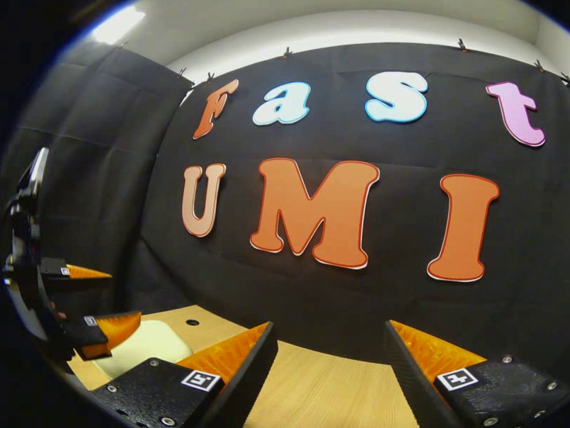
1. Does pixel (241, 212) fall at a range of less than 55 in from the camera?
Yep.
2. How much more distant from the viewpoint is pixel (339, 347) than pixel (357, 412), in inches? Number only.
8.8
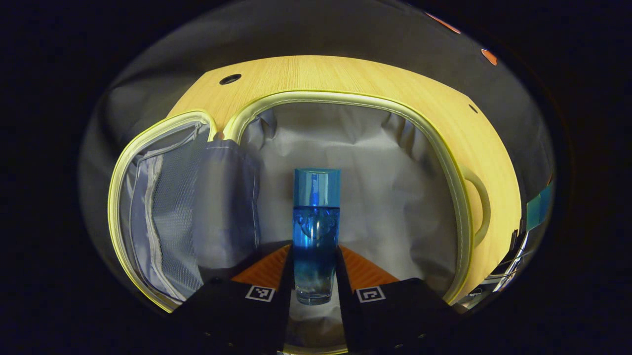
3. Does the blue bottle at pixel (316, 231) fall at a range of less than 2 in from the camera?
Nope.
4. How much more distant from the viewpoint is pixel (417, 169) than pixel (386, 256), in inches? Number only.
1.1
